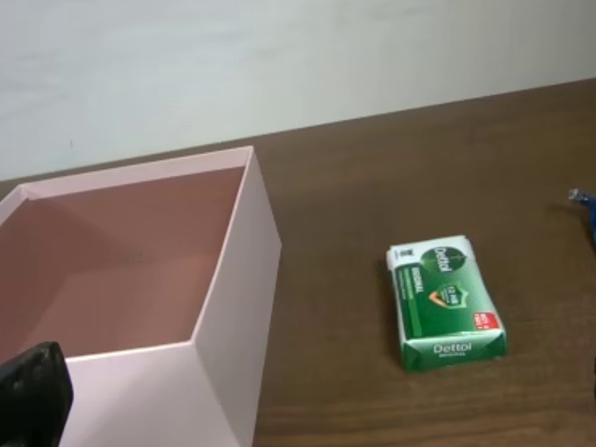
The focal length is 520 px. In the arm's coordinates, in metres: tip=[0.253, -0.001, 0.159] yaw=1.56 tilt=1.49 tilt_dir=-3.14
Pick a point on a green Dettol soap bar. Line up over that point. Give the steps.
Green Dettol soap bar: pixel (449, 322)
Going straight down, the gripper lands: below the picture
Gap right in the picture ≈ 0.044 m
Gap up in the picture ≈ 0.148 m
Picture right, in the arm's axes = (cos(yaw), sin(yaw)) = (cos(1.56), sin(1.56)) = (0.011, 1.000)
Picture up, in the arm's axes = (-sin(yaw), cos(yaw)) = (-1.000, 0.011)
Move = gap right × picture right + gap up × picture up = 0.044 × (0.011, 1.000) + 0.148 × (-1.000, 0.011) = (-0.148, 0.046) m
New position = tip + move = (0.253, -0.001) + (-0.148, 0.046) = (0.105, 0.045) m
Length of the move = √((-0.148)² + 0.046²) = 0.155 m
Lined up already (within 0.02 m)? 0.155 ≥ 0.02, so no
